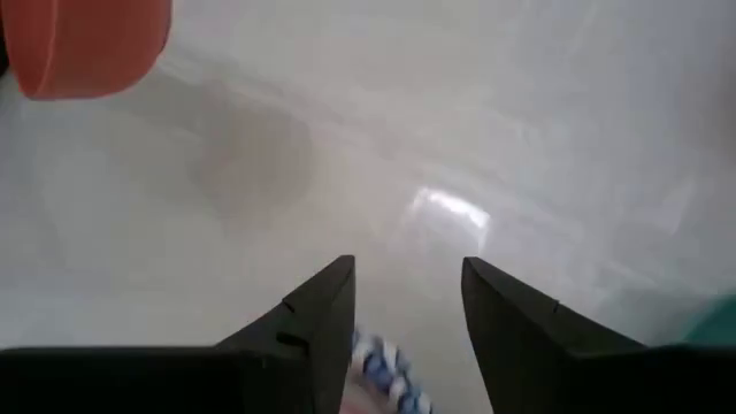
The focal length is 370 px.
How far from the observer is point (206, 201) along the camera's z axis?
1.121 feet

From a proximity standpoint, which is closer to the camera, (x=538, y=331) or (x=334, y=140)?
(x=538, y=331)

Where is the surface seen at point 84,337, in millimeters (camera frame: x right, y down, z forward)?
(-262, 116, 330)

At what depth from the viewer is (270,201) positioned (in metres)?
0.326

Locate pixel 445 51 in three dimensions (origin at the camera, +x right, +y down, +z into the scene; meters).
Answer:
(0.060, -0.134, 0.315)

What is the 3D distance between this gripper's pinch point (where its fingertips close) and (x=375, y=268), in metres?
0.185

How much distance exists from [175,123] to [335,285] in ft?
1.198

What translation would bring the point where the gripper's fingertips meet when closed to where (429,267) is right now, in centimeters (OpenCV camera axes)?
(3.1, 2.6, 17.1)

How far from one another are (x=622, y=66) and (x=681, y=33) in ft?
0.151

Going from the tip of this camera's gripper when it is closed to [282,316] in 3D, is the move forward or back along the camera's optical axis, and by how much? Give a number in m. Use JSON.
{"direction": "back", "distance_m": 0.042}

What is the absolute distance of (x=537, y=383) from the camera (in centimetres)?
6.3

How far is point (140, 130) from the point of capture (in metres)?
0.382

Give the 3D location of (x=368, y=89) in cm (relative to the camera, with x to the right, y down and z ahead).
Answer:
(-0.6, -10.4, 32.1)

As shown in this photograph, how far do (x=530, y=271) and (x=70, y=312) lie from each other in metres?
0.400

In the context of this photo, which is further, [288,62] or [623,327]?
[288,62]

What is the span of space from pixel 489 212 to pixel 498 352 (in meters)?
0.203

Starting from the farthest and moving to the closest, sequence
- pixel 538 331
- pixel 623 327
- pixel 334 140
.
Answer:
1. pixel 334 140
2. pixel 623 327
3. pixel 538 331

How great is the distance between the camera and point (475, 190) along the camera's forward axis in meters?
0.276

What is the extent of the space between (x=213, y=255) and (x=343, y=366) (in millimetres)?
277

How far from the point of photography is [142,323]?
322 millimetres

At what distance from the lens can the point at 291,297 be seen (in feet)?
0.252

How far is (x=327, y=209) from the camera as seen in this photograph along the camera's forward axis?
0.311m

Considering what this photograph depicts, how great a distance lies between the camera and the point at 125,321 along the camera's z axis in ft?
1.070

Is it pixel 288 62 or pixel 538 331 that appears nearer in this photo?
pixel 538 331

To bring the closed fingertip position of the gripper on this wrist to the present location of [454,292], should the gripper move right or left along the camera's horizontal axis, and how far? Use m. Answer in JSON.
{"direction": "right", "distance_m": 0.048}

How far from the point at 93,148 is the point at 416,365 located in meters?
0.393

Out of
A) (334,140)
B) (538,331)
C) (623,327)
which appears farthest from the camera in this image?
(334,140)
